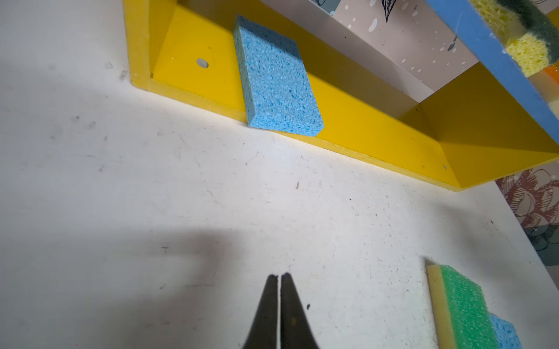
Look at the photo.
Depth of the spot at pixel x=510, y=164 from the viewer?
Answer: 31.1 cm
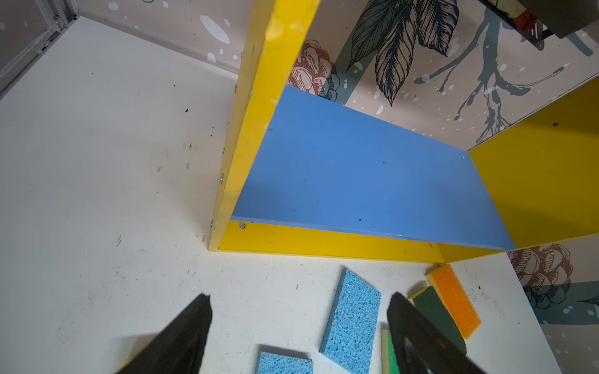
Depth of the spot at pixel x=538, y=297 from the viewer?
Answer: 59.3 cm
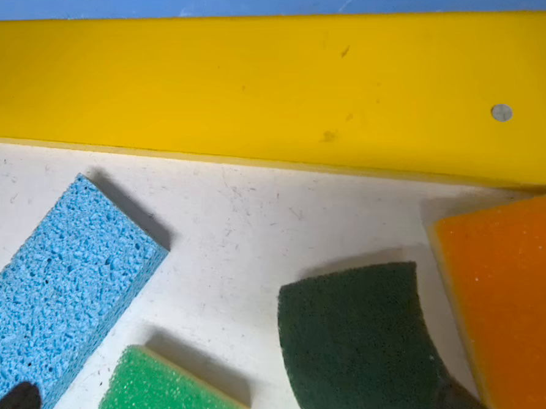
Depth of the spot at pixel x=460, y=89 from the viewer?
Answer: 23.2 cm
